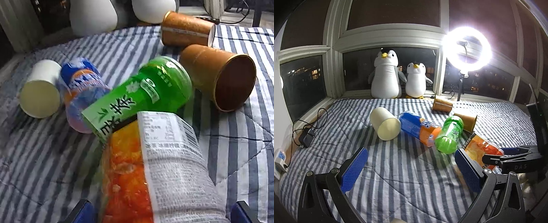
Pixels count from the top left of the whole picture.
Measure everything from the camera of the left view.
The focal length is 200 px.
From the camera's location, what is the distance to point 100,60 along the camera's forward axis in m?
0.400

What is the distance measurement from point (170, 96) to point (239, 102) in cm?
9.5

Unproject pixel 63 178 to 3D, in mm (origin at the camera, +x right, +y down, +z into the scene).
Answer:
(-91, 77, 215)

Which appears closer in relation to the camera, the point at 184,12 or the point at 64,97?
the point at 64,97

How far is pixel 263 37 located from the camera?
33.7 centimetres

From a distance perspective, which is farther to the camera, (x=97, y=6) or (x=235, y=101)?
(x=97, y=6)

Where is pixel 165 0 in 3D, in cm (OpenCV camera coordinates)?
(6.3, -29.4, 44.8)

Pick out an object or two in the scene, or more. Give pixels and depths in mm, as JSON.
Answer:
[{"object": "cream cup", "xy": [40, 94], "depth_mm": 291}, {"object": "green bottle", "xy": [166, 85], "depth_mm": 203}, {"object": "orange tea bottle", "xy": [160, 195], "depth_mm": 89}]

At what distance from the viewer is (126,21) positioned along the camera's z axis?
0.533m

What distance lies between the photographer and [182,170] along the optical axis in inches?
4.14

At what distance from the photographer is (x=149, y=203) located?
8.7cm

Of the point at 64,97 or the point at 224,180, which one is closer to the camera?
the point at 224,180

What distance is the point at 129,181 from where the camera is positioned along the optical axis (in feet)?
0.333

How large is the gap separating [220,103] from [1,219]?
337 millimetres

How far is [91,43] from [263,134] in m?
0.452

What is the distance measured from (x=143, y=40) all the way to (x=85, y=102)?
264 millimetres

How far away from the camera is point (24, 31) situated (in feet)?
2.259

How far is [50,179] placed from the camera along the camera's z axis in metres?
0.220
